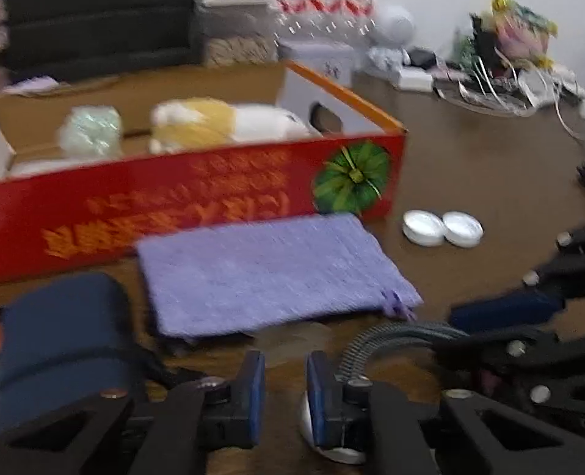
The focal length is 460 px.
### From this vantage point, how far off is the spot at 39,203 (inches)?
8.9 inches

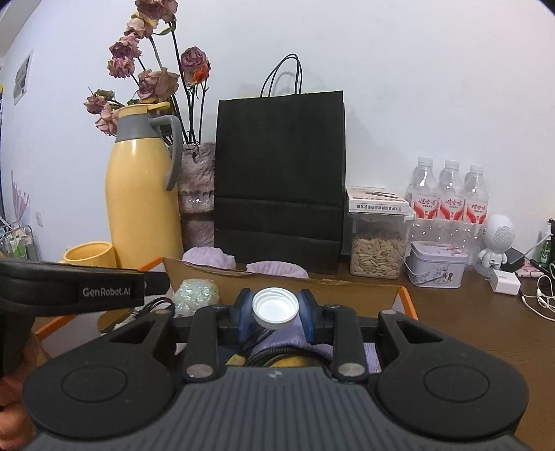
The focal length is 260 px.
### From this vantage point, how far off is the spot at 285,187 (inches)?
18.2 inches

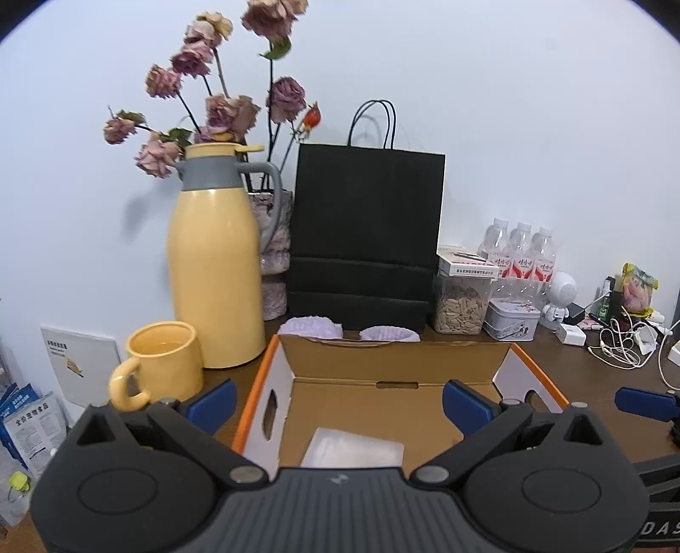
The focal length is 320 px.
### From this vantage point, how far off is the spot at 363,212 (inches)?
20.4 inches

